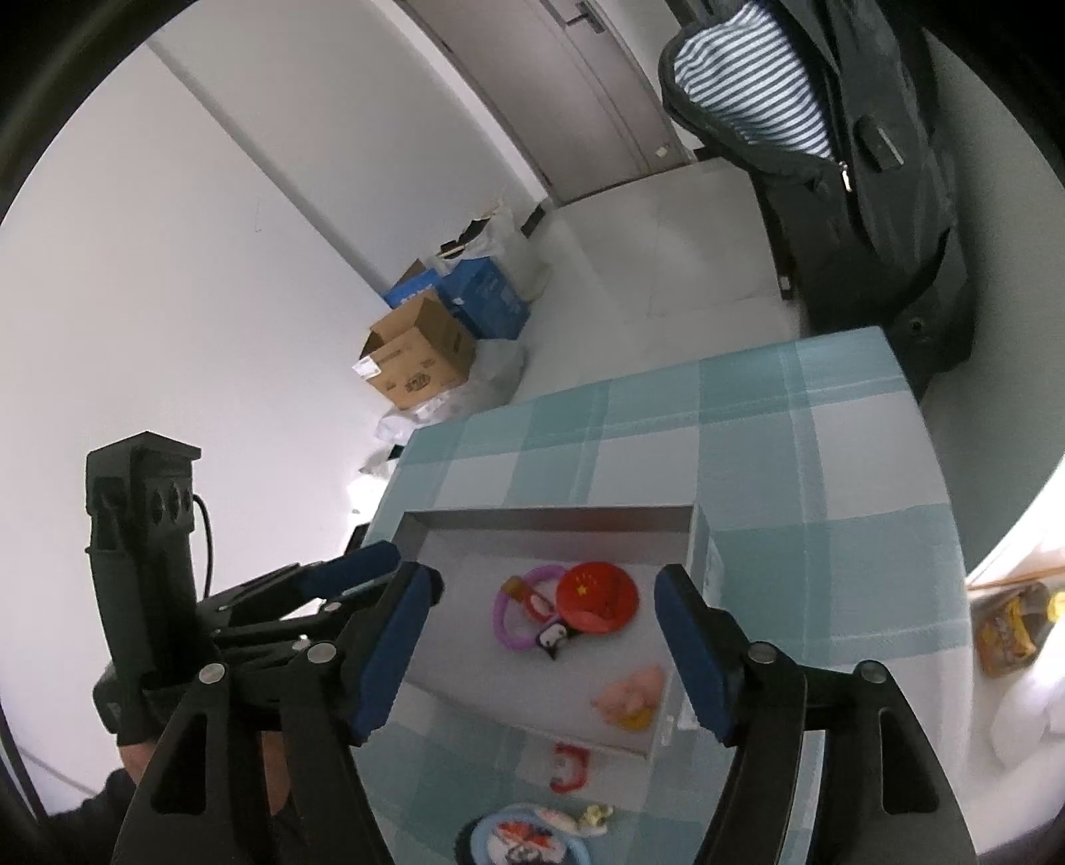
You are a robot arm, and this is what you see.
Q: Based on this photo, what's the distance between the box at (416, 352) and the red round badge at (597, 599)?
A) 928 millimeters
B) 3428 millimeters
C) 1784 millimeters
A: A)
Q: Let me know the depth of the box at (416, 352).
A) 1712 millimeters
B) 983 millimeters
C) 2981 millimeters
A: B)
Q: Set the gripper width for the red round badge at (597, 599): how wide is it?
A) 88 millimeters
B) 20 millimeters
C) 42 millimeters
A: C)
